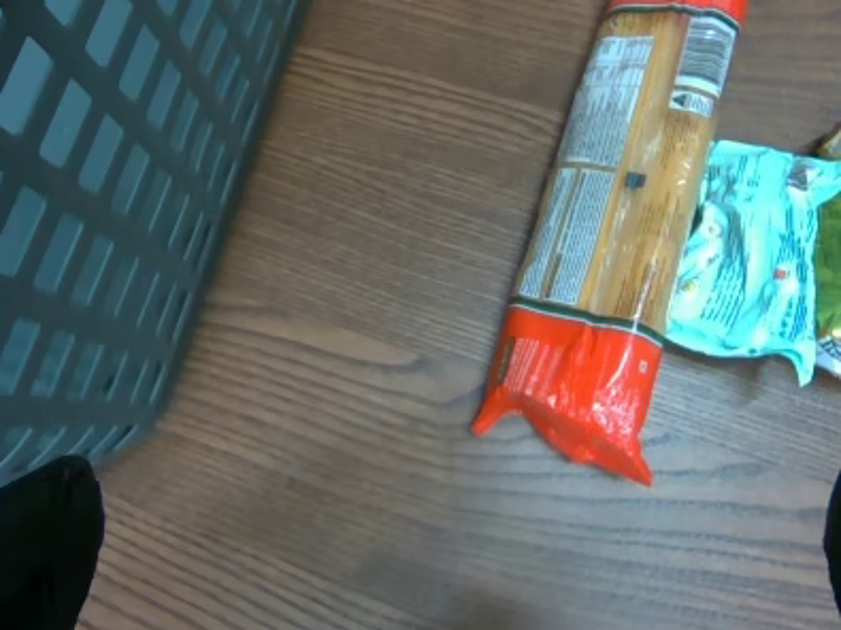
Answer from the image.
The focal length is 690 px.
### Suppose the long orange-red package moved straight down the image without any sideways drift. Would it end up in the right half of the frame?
yes

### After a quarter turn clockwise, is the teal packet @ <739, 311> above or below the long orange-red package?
below

